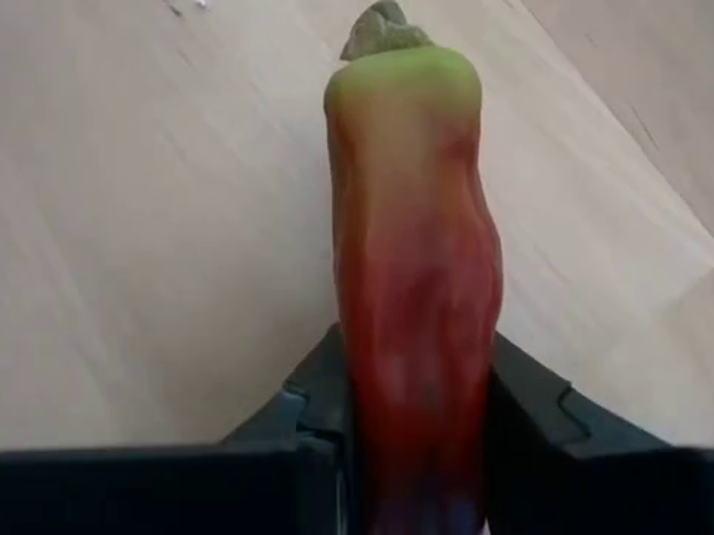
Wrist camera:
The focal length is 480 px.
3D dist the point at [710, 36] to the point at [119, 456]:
6.3 inches
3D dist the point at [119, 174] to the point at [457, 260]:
3.5 inches
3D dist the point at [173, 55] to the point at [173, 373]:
3.2 inches
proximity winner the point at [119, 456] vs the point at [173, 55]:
the point at [119, 456]
